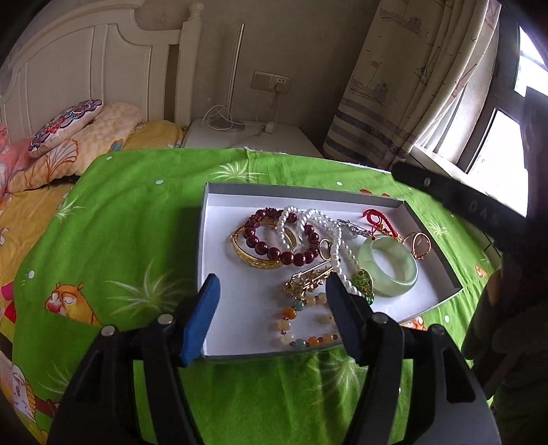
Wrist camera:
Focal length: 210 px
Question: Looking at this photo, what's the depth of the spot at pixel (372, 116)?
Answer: The camera is 0.66 m from the spot at pixel (372, 116).

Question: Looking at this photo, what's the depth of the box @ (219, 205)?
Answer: The camera is 0.22 m from the box @ (219, 205).

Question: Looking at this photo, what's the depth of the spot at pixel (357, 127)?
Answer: The camera is 0.70 m from the spot at pixel (357, 127).

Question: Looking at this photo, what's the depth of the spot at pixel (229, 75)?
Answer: The camera is 0.74 m from the spot at pixel (229, 75).

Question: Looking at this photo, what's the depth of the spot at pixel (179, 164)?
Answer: The camera is 0.28 m from the spot at pixel (179, 164).

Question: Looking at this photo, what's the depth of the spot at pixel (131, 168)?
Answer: The camera is 0.26 m from the spot at pixel (131, 168).

